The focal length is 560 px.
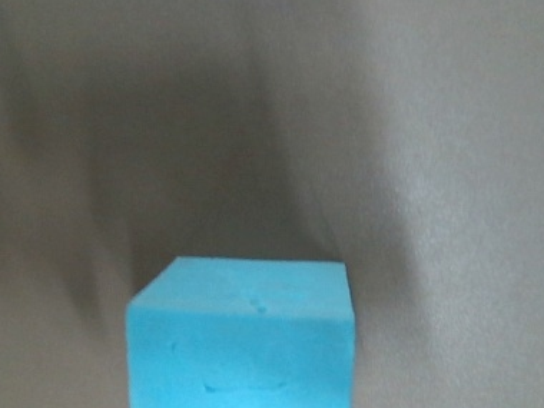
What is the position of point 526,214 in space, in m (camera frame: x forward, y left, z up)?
(0.189, -0.087, -0.004)

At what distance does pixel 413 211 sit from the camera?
192 mm

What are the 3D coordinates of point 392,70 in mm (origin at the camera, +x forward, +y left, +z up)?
(186, -40, 44)

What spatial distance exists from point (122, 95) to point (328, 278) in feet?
0.310

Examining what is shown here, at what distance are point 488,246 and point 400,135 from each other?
50mm

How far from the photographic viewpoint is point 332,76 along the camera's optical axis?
0.616 ft

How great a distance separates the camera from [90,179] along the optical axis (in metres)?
0.199

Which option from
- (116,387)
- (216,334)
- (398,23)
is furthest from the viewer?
(116,387)

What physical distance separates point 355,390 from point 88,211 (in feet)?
0.387

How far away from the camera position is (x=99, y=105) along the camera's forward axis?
7.67 inches

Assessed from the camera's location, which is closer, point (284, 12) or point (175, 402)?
point (175, 402)

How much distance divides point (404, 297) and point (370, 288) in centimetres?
1.3

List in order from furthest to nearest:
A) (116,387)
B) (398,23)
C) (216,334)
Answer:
1. (116,387)
2. (398,23)
3. (216,334)

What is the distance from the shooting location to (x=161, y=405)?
146 mm

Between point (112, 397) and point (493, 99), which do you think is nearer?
point (493, 99)

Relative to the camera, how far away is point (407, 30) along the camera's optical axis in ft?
0.604

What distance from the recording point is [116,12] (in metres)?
0.190

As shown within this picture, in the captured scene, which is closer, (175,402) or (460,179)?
(175,402)

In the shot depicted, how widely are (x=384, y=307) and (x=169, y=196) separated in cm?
8.6

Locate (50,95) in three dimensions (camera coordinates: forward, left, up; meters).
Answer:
(0.196, 0.077, 0.038)

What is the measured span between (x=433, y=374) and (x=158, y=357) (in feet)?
0.349

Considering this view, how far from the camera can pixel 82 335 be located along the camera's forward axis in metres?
0.207

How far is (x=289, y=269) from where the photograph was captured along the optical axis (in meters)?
0.187
